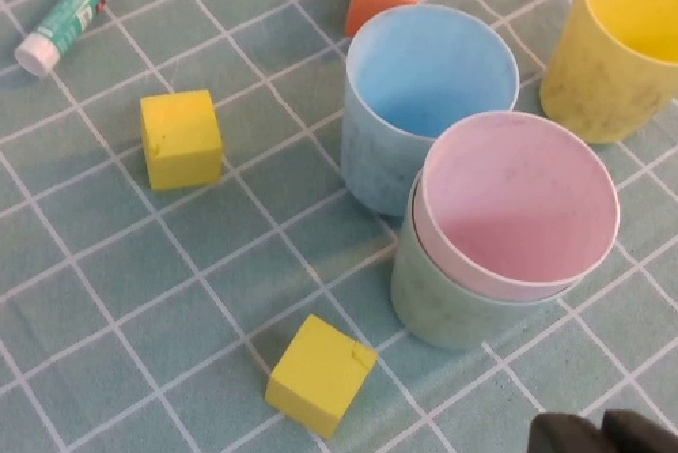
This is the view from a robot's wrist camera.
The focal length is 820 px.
Measured from the camera, the pale green cup at pixel 454,312 is 34 centimetres away.
The real-world width of the pink cup at pixel 518,208 is close to 8 centimetres.
The pink cup at pixel 518,208 appears at a camera distance of 37 centimetres.
